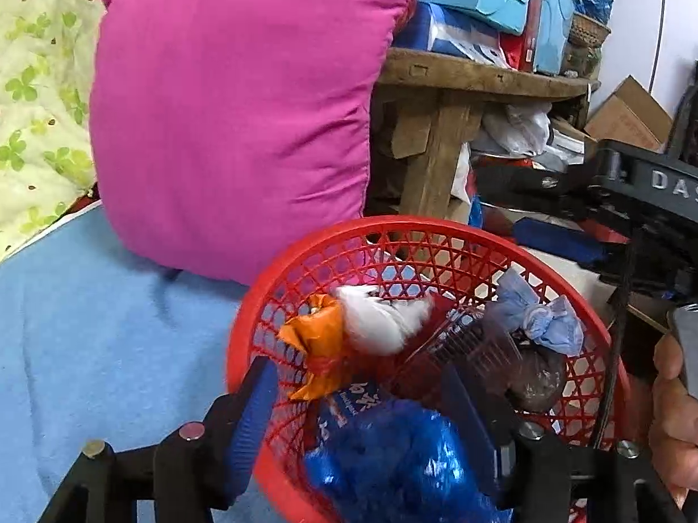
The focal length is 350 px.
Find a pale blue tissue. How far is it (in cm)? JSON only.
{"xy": [541, 316], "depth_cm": 21.7}
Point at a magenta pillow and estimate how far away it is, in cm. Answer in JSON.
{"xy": [246, 94], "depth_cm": 22.6}
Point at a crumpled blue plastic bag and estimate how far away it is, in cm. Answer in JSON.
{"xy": [393, 469], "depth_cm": 11.4}
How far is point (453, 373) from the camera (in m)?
0.103
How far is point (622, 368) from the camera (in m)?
0.174
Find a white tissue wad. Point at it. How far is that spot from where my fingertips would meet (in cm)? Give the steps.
Where the fingertips would meet: at (357, 363), depth ≈ 13.1 cm
White tissue wad: at (382, 321), depth ≈ 22.7 cm
Forward = object depth − fingertip depth = 22.7 − 13.1 = 9.6 cm
Right of the fingertips ≈ 1.7 cm
Down from the fingertips ≈ -0.3 cm
Straight-line distance = √(forward² + right² + down²) = √(9.6² + 1.7² + (-0.3)²) = 9.8 cm
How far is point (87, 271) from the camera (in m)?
0.385
